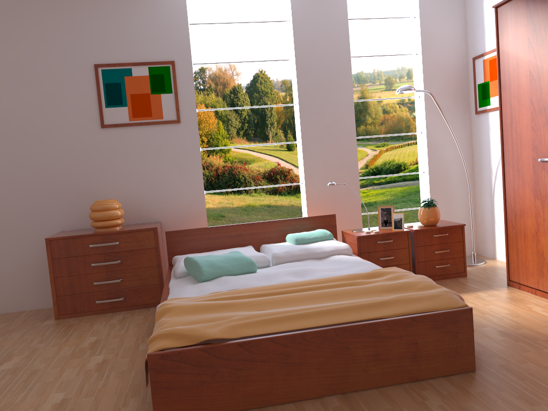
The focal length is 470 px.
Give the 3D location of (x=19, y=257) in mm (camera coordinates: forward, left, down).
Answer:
(3861, 2070, 425)

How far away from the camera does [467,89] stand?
4460mm

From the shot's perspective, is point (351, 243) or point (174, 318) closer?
point (174, 318)

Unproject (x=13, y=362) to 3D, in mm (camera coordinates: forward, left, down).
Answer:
(2752, 1513, 911)

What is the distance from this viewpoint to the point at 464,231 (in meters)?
3.77

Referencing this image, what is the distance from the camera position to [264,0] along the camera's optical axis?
6133mm

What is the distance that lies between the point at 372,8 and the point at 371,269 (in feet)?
14.4

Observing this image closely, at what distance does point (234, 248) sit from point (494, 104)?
2560 mm

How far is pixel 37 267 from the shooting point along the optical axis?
3893mm

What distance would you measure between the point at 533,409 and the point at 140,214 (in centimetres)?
313

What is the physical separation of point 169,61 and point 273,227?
1.63m

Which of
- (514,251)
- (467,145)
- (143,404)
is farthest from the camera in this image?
(467,145)

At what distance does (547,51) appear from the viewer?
2880 millimetres

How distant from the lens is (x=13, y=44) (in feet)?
12.3

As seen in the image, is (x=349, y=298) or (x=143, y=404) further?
(x=349, y=298)

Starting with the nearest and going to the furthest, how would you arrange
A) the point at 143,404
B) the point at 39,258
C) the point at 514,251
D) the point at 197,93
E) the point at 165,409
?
the point at 165,409 < the point at 143,404 < the point at 514,251 < the point at 39,258 < the point at 197,93

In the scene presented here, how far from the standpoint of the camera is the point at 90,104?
12.7 feet

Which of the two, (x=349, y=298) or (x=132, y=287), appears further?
(x=132, y=287)

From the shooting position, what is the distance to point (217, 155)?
6150 mm

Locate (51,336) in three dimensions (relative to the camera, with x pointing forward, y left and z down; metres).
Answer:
(3.17, 1.49, 0.88)

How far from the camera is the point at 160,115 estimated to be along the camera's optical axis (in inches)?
157

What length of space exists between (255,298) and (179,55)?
7.91 feet

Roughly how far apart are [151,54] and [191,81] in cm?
39
